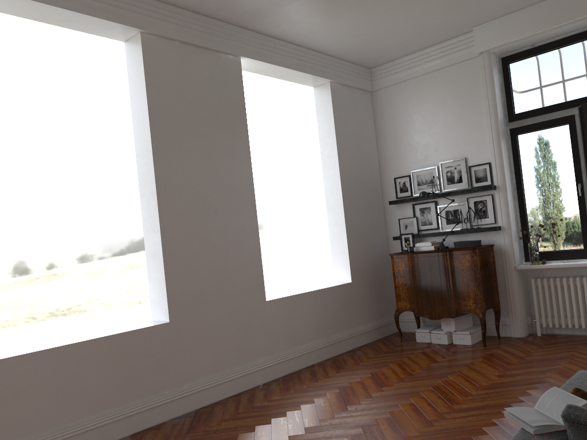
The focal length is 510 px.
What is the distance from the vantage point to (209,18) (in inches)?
214

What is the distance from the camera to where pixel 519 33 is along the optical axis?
6117 mm

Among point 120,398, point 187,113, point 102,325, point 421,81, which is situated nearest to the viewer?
point 120,398

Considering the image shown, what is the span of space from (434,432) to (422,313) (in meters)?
2.94

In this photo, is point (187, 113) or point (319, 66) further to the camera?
point (319, 66)

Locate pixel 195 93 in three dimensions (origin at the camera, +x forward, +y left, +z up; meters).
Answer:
(5.26, 1.01, 1.42)

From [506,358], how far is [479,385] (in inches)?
39.1

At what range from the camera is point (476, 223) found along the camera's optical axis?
6.71 metres

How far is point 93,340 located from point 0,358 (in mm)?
696

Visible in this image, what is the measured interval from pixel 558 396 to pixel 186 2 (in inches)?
186

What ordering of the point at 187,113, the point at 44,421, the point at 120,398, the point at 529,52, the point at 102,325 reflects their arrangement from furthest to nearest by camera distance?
the point at 102,325 > the point at 529,52 > the point at 187,113 > the point at 120,398 > the point at 44,421

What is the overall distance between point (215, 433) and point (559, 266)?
14.5ft

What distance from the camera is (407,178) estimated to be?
7.36m

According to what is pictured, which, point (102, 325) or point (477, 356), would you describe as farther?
point (102, 325)

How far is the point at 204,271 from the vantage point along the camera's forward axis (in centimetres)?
513

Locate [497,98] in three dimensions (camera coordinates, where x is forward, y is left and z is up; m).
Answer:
(6.51, -2.62, 1.70)

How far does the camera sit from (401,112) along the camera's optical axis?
7.41 m

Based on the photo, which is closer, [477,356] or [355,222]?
[477,356]

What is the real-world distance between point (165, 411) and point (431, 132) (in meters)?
4.98

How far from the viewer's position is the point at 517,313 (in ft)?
21.1

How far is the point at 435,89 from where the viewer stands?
7.03 meters

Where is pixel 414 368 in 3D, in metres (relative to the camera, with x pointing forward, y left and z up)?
(5.53, -1.31, -1.49)

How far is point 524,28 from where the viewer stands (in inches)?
239
